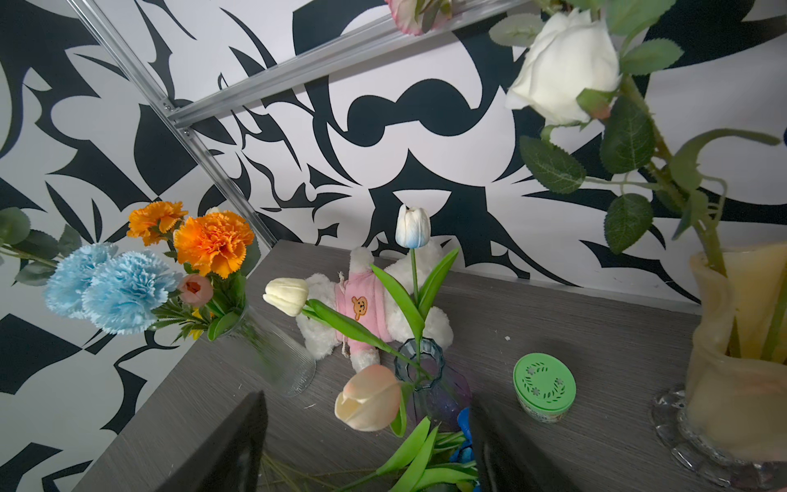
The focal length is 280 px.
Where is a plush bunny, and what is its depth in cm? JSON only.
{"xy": [359, 296], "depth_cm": 49.4}
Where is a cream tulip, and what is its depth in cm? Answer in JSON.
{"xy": [367, 400], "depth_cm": 15.8}
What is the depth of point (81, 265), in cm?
26.6
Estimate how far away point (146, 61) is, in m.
0.593
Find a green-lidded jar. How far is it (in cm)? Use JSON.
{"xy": [545, 385], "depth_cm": 34.1}
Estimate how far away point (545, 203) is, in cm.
40.8
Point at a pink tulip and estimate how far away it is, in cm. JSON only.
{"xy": [195, 288], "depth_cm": 30.7}
